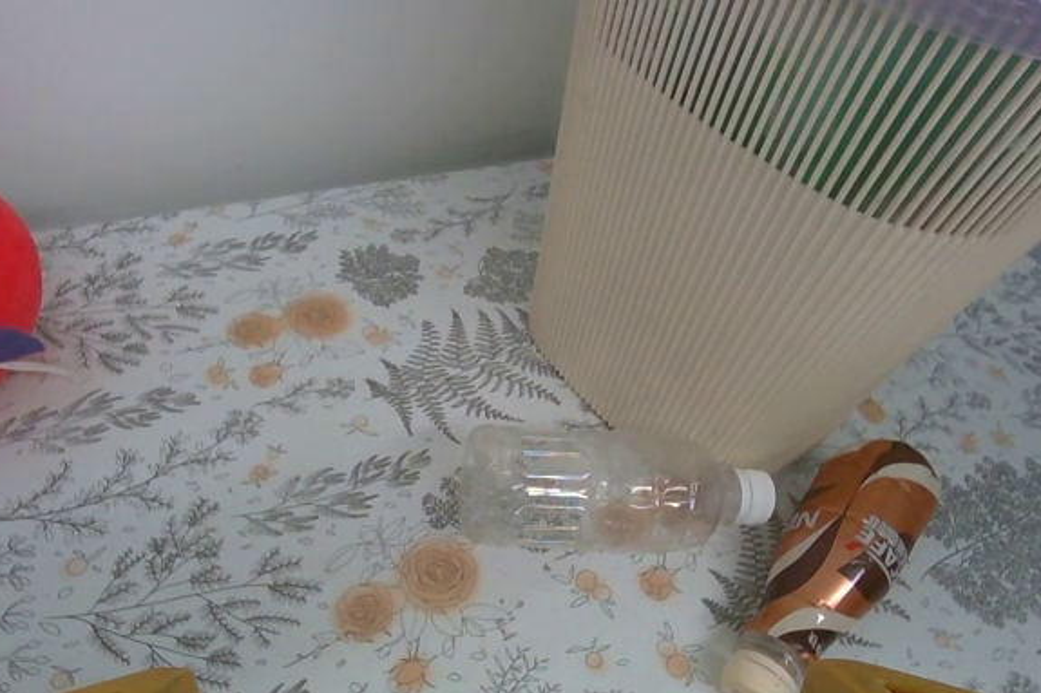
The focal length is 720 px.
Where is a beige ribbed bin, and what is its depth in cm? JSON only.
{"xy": [792, 181], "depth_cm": 26.8}
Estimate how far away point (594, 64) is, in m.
0.323
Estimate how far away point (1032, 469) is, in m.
0.474
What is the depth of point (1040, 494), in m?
0.461
